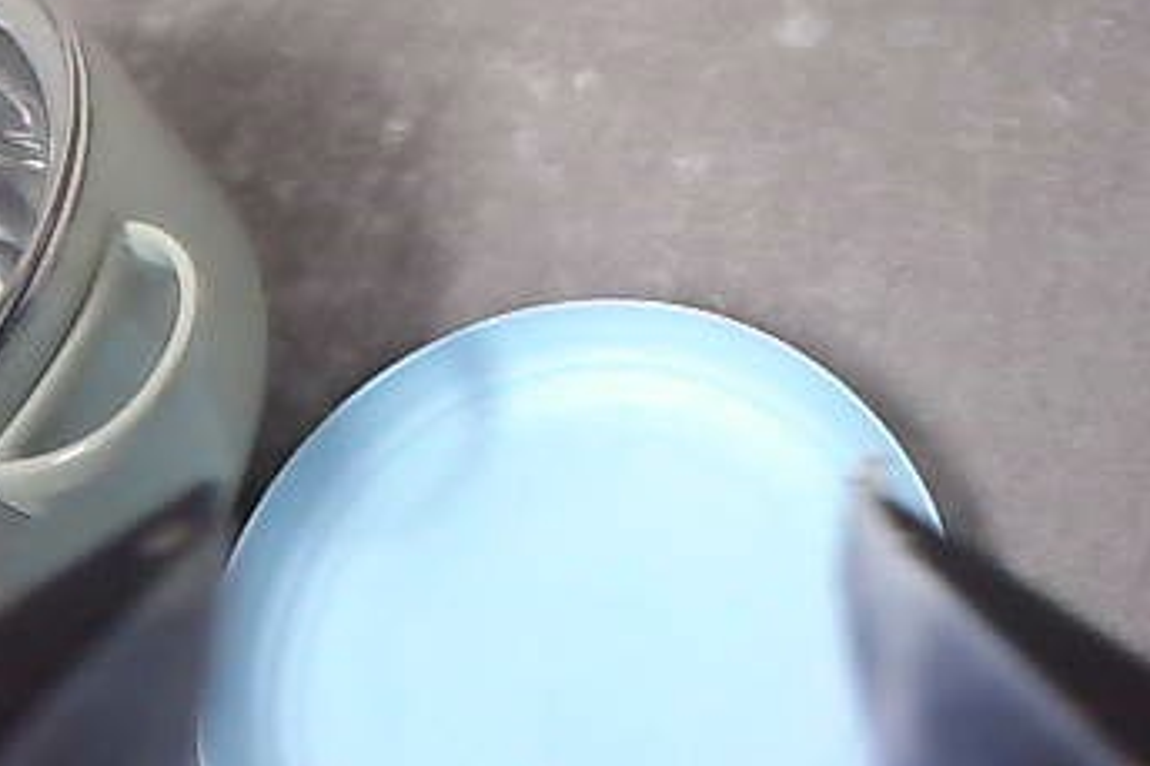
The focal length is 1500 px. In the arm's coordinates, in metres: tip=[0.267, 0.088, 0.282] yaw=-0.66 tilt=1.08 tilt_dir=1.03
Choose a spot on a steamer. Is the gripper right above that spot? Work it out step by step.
Steamer: at (132, 366)
Going straight down, the gripper lands: below the image
Offset right in the image ~ -0.137 m
Offset up in the image ~ 0.143 m
Image right, in the arm's axes = (cos(yaw), sin(yaw)) = (cos(-0.66), sin(-0.66)) = (0.790, -0.613)
Image up, in the arm's axes = (-sin(yaw), cos(yaw)) = (0.613, 0.790)
Move = offset right * image right + offset up * image up = -0.137 * (0.790, -0.613) + 0.143 * (0.613, 0.790) = (-0.021, 0.197) m
Target = tip + move = (0.267, 0.088) + (-0.021, 0.197) = (0.246, 0.285) m
Distance to move = sqrt((-0.021)**2 + 0.197**2) = 0.198 m
Lined up (within 0.02 m)? 0.198 >= 0.02, so no
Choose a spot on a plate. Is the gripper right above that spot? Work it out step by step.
Plate: at (563, 566)
Going straight down, the gripper lands: below the image
Offset right in the image ~ -0.047 m
Offset up in the image ~ 0.129 m
Image right, in the arm's axes = (cos(yaw), sin(yaw)) = (cos(-0.66), sin(-0.66)) = (0.790, -0.613)
Image up, in the arm's axes = (-sin(yaw), cos(yaw)) = (0.613, 0.790)
Move = offset right * image right + offset up * image up = -0.047 * (0.790, -0.613) + 0.129 * (0.613, 0.790) = (0.042, 0.131) m
Target = tip + move = (0.267, 0.088) + (0.042, 0.131) = (0.309, 0.219) m
Distance to move = sqrt(0.042**2 + 0.131**2) = 0.138 m
Lined up (within 0.02 m)? 0.138 >= 0.02, so no
